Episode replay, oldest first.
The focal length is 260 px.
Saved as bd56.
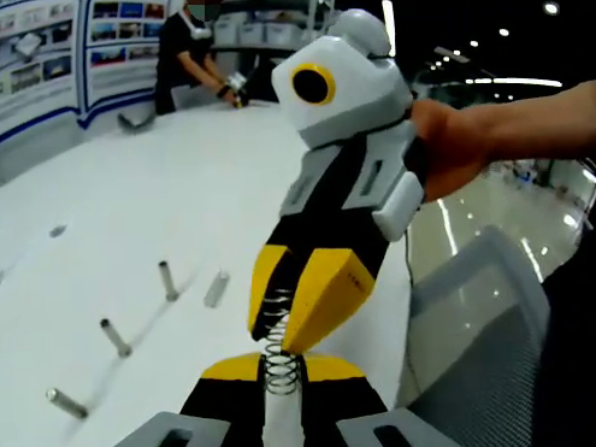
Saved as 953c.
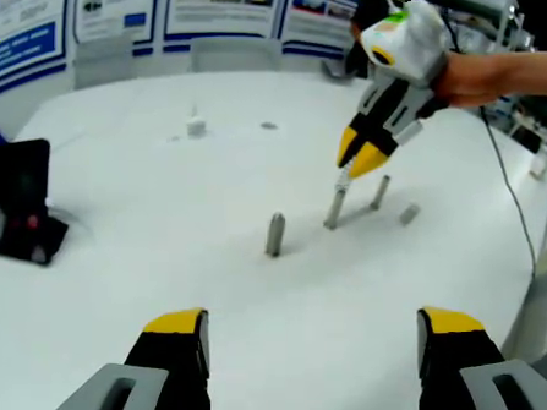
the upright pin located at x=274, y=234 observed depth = 26.9 cm.
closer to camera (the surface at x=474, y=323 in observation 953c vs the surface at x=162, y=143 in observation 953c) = The surface at x=474, y=323 in observation 953c.
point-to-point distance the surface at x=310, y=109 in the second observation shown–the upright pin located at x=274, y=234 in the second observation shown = 54.0 cm.
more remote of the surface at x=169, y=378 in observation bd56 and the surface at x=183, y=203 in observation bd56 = The surface at x=183, y=203 in observation bd56.
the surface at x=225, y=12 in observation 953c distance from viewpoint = 164.4 cm.
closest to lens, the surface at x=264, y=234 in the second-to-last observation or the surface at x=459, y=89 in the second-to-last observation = The surface at x=264, y=234 in the second-to-last observation.
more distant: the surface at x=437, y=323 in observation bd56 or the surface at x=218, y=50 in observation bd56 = The surface at x=218, y=50 in observation bd56.
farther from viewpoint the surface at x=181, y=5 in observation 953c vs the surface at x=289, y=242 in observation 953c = The surface at x=181, y=5 in observation 953c.
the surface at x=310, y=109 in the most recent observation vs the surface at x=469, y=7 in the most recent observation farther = The surface at x=469, y=7 in the most recent observation.
